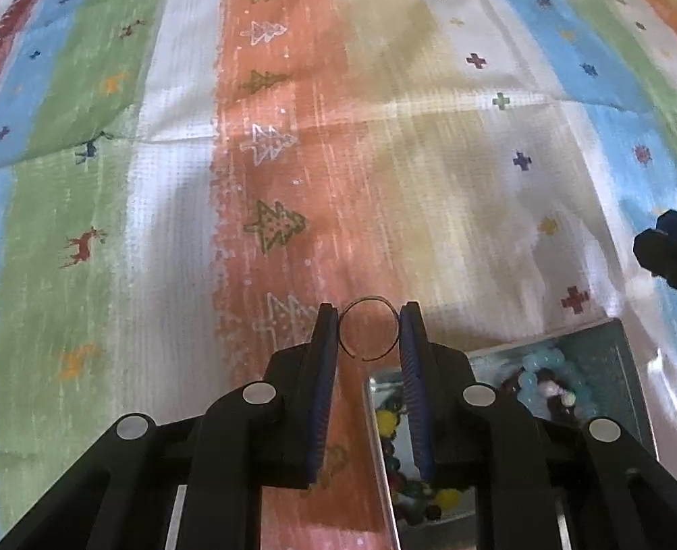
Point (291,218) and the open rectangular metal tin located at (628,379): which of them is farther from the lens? Point (291,218), it's more distant.
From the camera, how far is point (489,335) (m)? Close to 0.251m.
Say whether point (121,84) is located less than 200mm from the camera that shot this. No
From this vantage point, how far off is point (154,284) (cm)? Roughly 24.8cm.
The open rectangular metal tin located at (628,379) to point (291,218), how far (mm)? Best guess: 229mm.
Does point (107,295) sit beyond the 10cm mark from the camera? Yes
